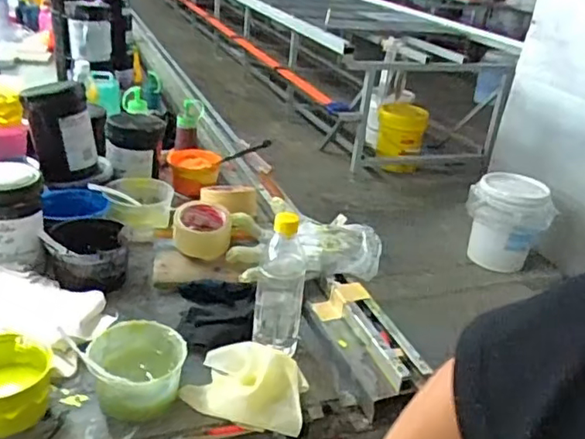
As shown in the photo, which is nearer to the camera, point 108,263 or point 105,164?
point 108,263

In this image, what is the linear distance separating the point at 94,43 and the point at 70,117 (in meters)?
0.759

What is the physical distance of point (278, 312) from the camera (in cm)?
83.9

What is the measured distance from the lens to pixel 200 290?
3.119 ft

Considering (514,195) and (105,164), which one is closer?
(105,164)

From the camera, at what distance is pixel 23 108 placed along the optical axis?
1114mm

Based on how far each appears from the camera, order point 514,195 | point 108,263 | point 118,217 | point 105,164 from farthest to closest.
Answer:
1. point 514,195
2. point 105,164
3. point 118,217
4. point 108,263

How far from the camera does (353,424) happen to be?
0.804 meters

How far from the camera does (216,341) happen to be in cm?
84.7

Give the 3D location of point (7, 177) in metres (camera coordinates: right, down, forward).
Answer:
(-0.453, -0.066, 0.942)

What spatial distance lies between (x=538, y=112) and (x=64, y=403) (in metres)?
2.217

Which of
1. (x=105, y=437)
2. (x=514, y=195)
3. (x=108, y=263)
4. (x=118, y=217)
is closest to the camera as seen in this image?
(x=105, y=437)

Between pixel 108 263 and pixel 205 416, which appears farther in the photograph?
pixel 108 263

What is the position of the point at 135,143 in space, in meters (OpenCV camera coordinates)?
(-0.327, -0.157, 1.229)

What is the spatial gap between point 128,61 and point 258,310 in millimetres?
1389

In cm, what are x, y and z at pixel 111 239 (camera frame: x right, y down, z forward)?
(-31.8, 3.6, 104.0)

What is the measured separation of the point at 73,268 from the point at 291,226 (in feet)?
1.296

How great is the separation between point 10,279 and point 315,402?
49.6 centimetres

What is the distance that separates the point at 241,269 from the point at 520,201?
1891mm

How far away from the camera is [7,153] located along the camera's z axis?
118.8 centimetres

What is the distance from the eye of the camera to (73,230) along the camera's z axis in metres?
1.023

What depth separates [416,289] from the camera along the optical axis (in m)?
2.619

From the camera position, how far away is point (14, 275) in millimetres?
905
